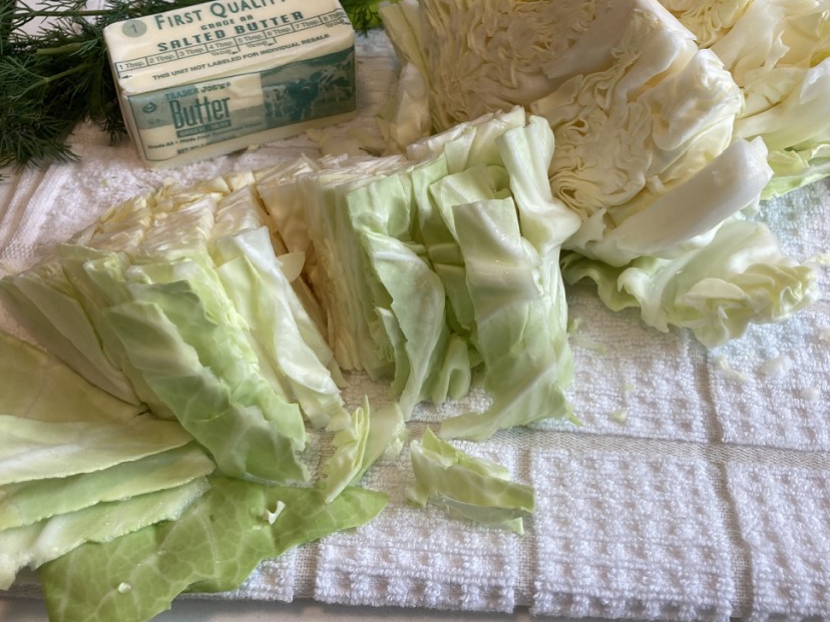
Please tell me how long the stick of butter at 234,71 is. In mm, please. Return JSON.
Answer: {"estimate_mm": 81}
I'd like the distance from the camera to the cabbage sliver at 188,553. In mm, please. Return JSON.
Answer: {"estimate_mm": 294}
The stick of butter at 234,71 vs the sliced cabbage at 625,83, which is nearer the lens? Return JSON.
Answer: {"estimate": "sliced cabbage"}
